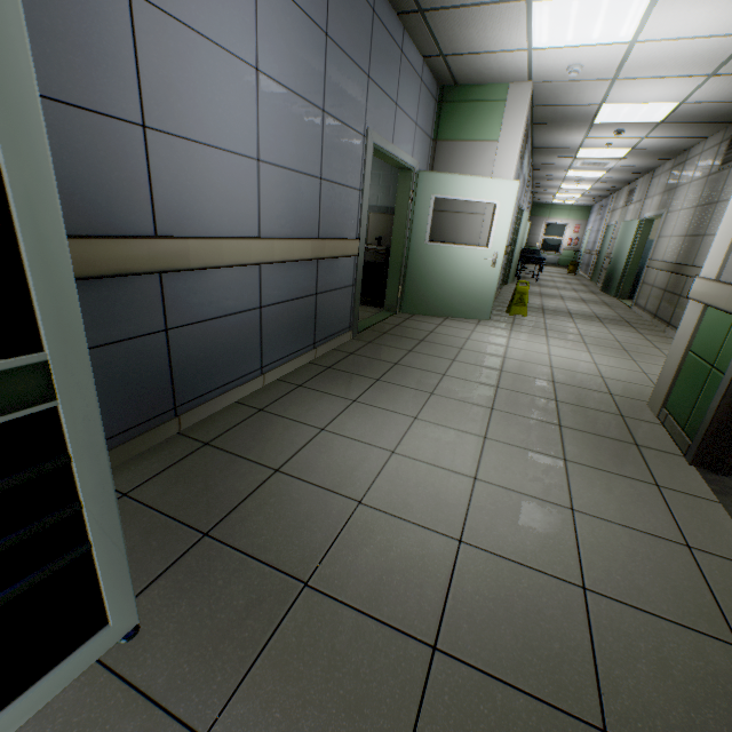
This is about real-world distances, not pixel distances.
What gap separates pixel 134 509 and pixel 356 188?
11.0ft

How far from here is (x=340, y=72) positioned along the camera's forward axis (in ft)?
9.93

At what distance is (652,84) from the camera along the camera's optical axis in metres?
4.68

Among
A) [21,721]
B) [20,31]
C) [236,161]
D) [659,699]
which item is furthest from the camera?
[236,161]

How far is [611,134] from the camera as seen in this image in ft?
22.7

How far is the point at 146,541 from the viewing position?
4.93 feet

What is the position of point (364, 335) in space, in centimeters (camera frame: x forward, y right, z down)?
(458, -2, -38)

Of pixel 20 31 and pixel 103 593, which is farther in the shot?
pixel 103 593

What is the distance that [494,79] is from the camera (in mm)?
4992

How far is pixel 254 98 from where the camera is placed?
2254mm

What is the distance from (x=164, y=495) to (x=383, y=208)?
18.7 ft

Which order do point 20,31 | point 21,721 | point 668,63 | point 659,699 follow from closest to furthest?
point 20,31
point 21,721
point 659,699
point 668,63

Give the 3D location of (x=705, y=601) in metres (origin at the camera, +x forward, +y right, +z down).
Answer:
(1.48, 1.37, 0.95)

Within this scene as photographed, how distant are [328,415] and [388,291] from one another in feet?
11.8

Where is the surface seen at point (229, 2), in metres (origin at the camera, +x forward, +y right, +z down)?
(1.95, -0.73, -1.94)

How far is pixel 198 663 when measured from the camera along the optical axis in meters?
1.12

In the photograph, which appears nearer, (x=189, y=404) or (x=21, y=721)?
(x=21, y=721)

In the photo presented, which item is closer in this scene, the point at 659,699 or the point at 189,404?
the point at 659,699

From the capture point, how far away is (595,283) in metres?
13.7

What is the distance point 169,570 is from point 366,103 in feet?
13.2

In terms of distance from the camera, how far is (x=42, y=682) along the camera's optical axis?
0.97 meters

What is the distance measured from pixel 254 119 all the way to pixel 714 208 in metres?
7.12

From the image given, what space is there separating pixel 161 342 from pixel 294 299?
130 centimetres
